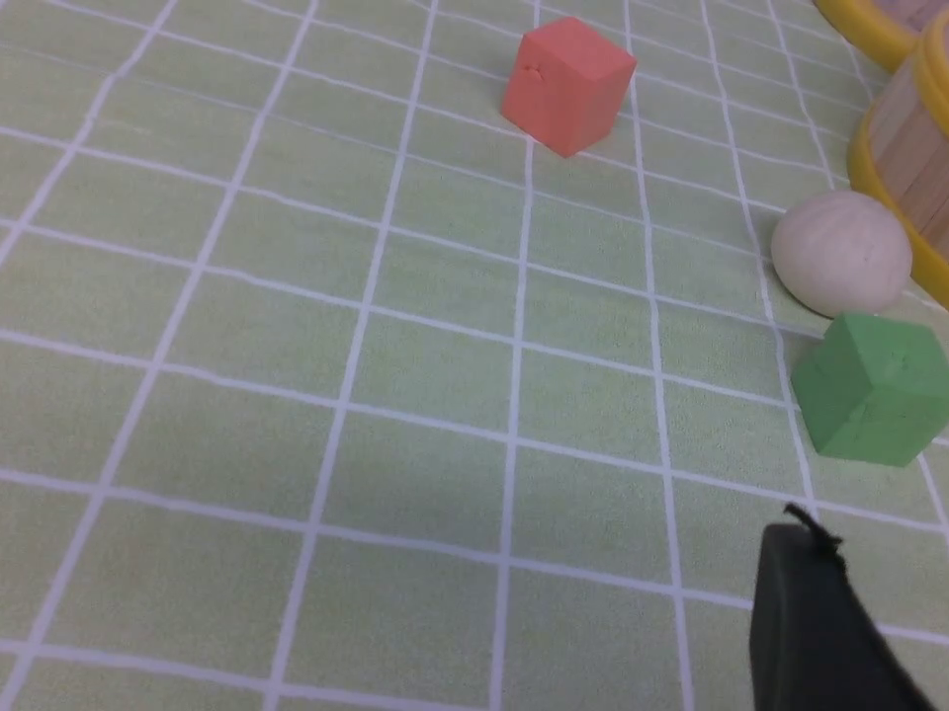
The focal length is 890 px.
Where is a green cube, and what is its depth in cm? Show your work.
Pixel: (881, 398)
Edges: (815, 448), (931, 332)
Apparent size = √((931 - 815)² + (448 - 332)²) = 164 px
True size ≈ 5.4 cm
Distance = focal length × true size / apparent size = 890 × 5.4 / 164 = 29.3 cm
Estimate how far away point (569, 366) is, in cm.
28.4
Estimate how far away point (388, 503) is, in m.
0.230
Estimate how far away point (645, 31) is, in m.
0.454
